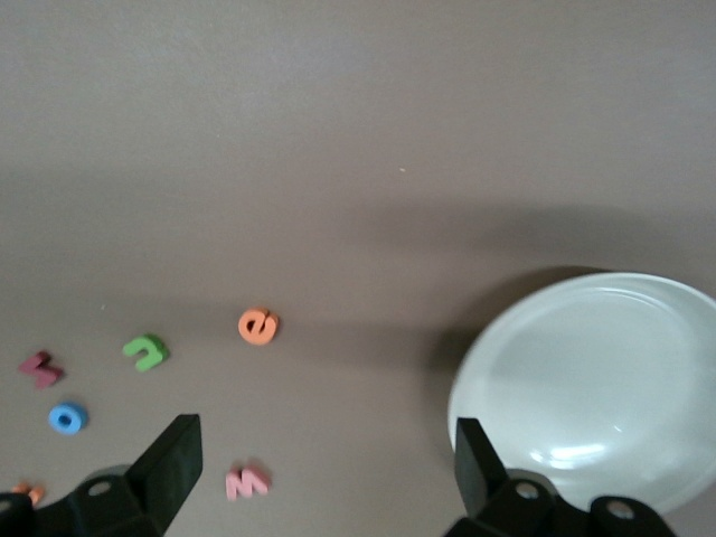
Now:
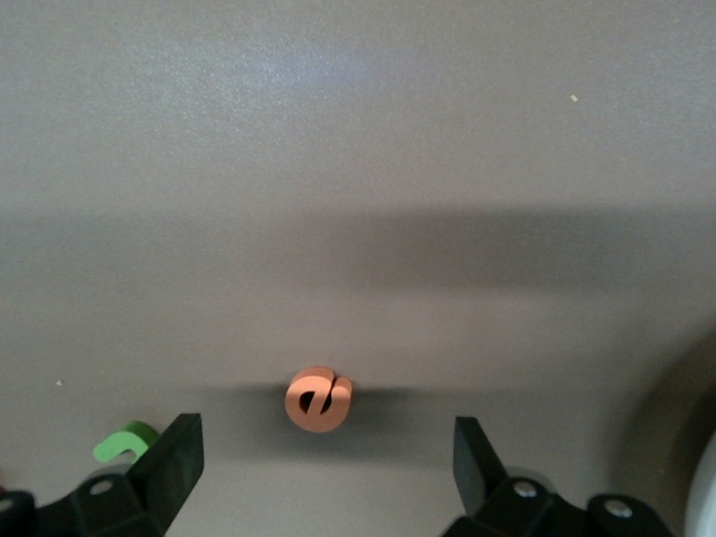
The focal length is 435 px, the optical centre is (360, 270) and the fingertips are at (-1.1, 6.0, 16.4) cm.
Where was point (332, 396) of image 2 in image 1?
[266, 322]
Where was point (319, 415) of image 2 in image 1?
[258, 333]
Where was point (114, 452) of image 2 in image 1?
[136, 350]
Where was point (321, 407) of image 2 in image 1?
[260, 328]
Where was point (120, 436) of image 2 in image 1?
[139, 341]
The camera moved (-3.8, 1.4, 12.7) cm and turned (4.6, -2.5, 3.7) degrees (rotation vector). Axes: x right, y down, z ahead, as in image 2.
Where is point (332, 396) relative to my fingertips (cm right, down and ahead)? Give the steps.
In image 1: (266, 322)
Lens distortion: small
Corrected for the turn = (266, 322) rotated by (-4.6, 2.5, -3.7) degrees = (289, 363)
Parallax in x = 289 - 332 = -43 px
Pixels from centre = 289 - 360 = -71 px
Depth = (focal length * move right - pixels from centre * move ahead) / parallax = (435 * (-3.8) - (-71) * 12.7) / (-43) = (-1653 - (-901.7)) / (-43) = -751.3 / (-43) = 17.5 cm
Right of the camera = (x - centre x) * depth / focal length = (332 - 360) * 17.5 / 435 = -1.1 cm
Down from the camera = (y - centre y) * depth / focal length = (396 - 270) * 17.5 / 435 = 5.1 cm
Offset = (right, down, depth) - fingertips = (-1.1, 5.1, 17.5) - (-1.1, 6.0, 16.4) = (0.0, -0.9, 1.1) cm
If I closed now, would that point be between the fingertips? maybe
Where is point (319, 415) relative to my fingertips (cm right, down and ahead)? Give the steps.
In image 1: (258, 333)
Lens distortion: small
Corrected for the turn = (258, 333) rotated by (-4.6, 2.5, -3.7) degrees = (282, 374)
Parallax in y = 374 - 415 = -41 px
Pixels from centre = 374 - 270 = 104 px
Depth = (focal length * move down - pixels from centre * move ahead) / parallax = (435 * 1.4 - 104 * 12.7) / (-41) = (609 - 1320.8) / (-41) = -711.8 / (-41) = 17.4 cm
Right of the camera = (x - centre x) * depth / focal length = (319 - 360) * 17.4 / 435 = -1.6 cm
Down from the camera = (y - centre y) * depth / focal length = (415 - 270) * 17.4 / 435 = 5.8 cm
Offset = (right, down, depth) - fingertips = (-1.6, 5.8, 17.4) - (-1.1, 6.0, 16.4) = (-0.5, -0.2, 1.0) cm
If I closed now, would that point be between the fingertips? maybe
